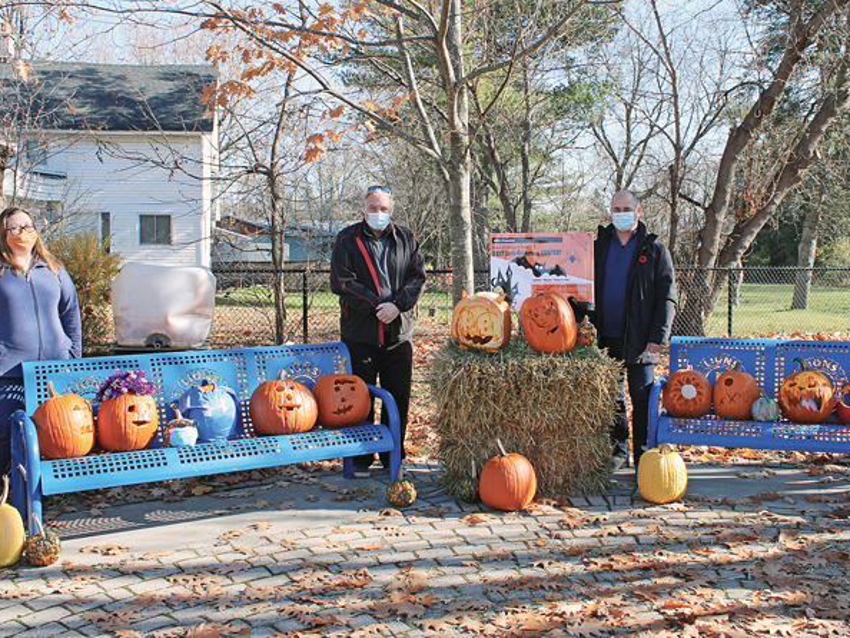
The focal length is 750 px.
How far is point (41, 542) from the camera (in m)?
3.70
